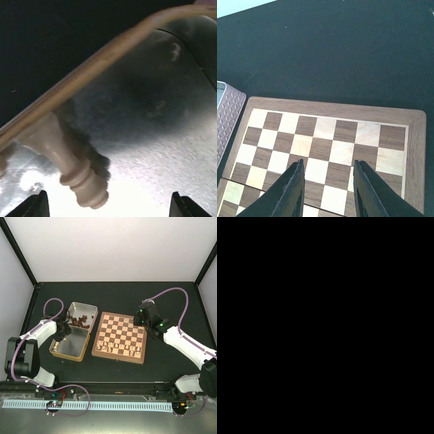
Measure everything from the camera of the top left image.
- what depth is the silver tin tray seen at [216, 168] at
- 13.6 centimetres
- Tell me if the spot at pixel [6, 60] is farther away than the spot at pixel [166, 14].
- yes
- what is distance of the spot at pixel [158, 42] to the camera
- 12.3 centimetres
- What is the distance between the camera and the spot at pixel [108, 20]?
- 12.3 centimetres
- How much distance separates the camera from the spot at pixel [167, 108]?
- 12.9 centimetres
